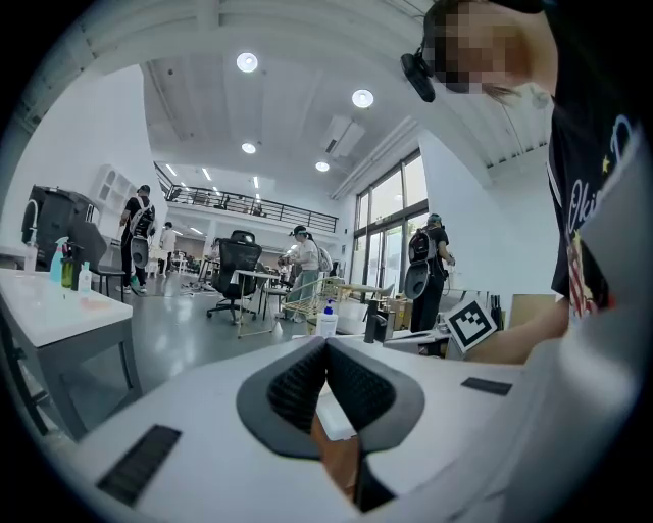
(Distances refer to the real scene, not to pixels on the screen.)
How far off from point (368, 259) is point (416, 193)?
2.49 m

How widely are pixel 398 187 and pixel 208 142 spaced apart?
23.688 feet

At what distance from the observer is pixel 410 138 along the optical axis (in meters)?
3.15

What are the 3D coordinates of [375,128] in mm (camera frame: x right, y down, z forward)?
(1558, -3908, 3702)

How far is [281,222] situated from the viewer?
5.78m

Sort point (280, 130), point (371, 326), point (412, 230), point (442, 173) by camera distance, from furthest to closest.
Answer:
point (280, 130) > point (412, 230) > point (442, 173) > point (371, 326)

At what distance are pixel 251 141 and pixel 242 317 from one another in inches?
242.96

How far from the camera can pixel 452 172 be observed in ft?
7.21

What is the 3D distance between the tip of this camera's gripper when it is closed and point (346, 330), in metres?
0.82

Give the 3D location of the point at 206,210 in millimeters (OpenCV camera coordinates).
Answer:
(-4298, -1714, 4706)

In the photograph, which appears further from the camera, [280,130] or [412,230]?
[280,130]

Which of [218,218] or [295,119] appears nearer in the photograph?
[295,119]

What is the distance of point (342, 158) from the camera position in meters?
5.22

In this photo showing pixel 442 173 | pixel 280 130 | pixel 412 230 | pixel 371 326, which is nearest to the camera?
pixel 371 326

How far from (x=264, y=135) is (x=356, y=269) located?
19.563 feet

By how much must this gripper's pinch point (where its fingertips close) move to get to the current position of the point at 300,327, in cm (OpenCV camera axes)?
(-32.8, 88.4, 184.4)

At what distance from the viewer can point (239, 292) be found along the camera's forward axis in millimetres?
1684

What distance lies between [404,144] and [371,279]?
13.335ft

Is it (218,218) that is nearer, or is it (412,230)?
(412,230)

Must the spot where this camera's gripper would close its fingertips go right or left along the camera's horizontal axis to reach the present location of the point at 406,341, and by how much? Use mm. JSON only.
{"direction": "right", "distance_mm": 134}

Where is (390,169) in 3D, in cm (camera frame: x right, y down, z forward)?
(214.4, -288.6, 437.9)

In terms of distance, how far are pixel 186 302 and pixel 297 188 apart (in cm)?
614.1

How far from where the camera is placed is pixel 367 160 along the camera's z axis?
4383mm

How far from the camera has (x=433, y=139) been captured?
258.7 cm

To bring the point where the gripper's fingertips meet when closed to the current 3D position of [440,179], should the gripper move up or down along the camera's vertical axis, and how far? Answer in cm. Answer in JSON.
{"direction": "up", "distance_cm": 163.2}

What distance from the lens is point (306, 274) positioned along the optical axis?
86.81 inches

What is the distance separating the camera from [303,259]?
86.69 inches
